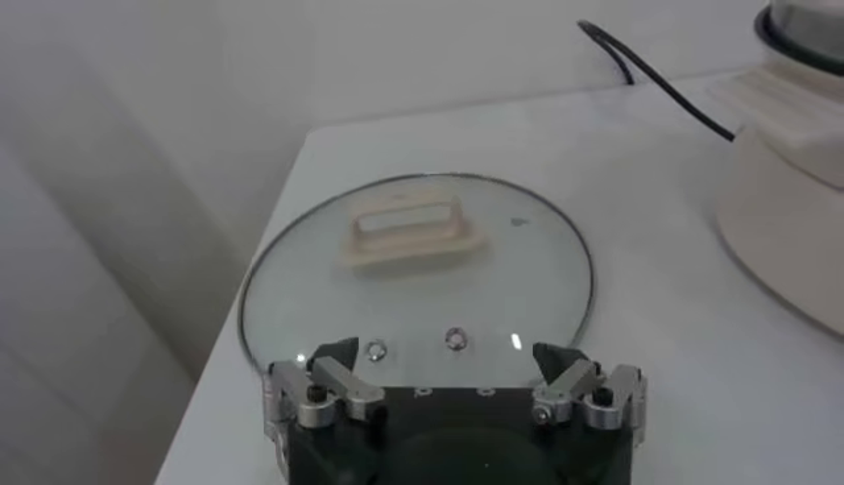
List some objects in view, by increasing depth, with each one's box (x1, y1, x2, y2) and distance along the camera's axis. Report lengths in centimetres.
- beige kitchen appliance: [713, 0, 844, 335], 27.2 cm
- glass pot lid: [239, 174, 593, 387], 34.0 cm
- black power cord: [578, 20, 735, 142], 46.7 cm

